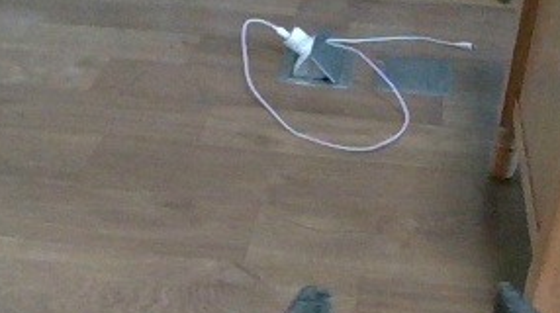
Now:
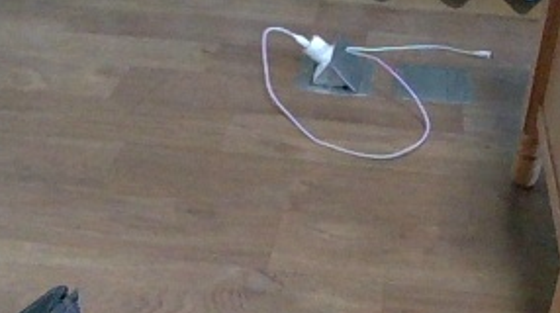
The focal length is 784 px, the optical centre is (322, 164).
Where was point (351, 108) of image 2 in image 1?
[330, 100]
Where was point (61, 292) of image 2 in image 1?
on the gripper
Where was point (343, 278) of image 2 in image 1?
[319, 272]
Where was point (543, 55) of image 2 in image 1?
[519, 49]
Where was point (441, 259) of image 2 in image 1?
[417, 252]
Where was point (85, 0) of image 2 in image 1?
out of view
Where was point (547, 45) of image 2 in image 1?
[523, 39]
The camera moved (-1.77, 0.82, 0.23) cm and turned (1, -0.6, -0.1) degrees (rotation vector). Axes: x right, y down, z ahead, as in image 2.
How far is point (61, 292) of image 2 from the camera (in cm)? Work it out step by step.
Same point in image 1: it moves with the camera, so can't triangulate
Depth ≈ 9.6 cm
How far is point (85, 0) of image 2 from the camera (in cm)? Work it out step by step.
Same point in image 1: out of view, so can't triangulate
Depth ≈ 147.3 cm
